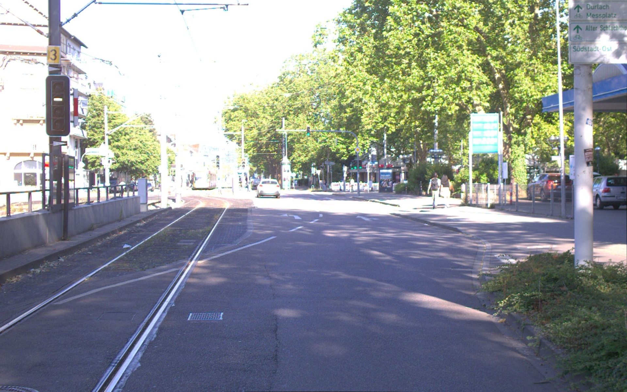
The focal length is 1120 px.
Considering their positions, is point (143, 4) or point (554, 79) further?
point (554, 79)

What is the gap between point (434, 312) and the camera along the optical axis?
1318cm

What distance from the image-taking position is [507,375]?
29.6 feet

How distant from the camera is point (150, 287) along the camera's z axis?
51.9ft

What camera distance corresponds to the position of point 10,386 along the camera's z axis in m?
8.33

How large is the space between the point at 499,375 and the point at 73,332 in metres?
4.57

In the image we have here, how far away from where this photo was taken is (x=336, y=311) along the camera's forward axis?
43.2ft

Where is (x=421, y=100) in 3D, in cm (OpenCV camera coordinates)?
(666, -555, 6809)

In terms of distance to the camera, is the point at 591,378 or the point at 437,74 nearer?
the point at 591,378

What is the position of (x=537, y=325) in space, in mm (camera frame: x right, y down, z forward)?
(2199, 1293, 10890)

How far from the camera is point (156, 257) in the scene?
71.4 ft

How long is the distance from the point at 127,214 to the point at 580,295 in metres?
24.7

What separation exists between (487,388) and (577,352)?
79cm

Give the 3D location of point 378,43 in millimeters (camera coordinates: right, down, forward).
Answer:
(4084, -8991, 68468)

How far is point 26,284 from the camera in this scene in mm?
16295

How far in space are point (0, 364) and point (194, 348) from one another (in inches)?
69.2

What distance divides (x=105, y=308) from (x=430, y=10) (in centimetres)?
5261

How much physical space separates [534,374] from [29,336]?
505cm

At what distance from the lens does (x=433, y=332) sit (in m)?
11.6

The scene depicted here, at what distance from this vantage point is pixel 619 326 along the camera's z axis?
28.6ft

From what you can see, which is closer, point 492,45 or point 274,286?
point 274,286

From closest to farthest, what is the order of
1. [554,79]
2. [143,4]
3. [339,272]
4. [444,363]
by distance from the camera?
[444,363] < [339,272] < [143,4] < [554,79]

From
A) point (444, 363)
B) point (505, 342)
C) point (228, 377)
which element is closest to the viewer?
point (228, 377)
